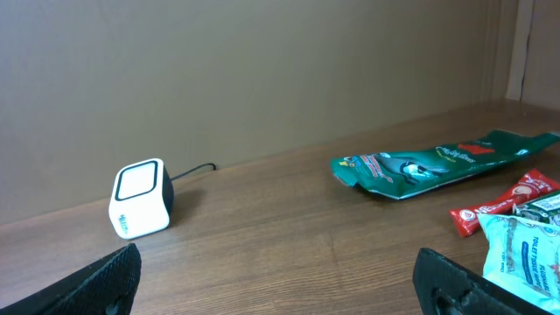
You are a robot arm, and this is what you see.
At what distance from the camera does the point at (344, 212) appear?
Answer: 410 mm
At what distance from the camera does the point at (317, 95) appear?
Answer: 599 mm
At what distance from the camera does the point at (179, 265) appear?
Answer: 389 mm
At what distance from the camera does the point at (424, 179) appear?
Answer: 402 mm
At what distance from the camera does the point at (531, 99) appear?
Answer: 592 mm
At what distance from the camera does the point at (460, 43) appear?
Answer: 579 mm
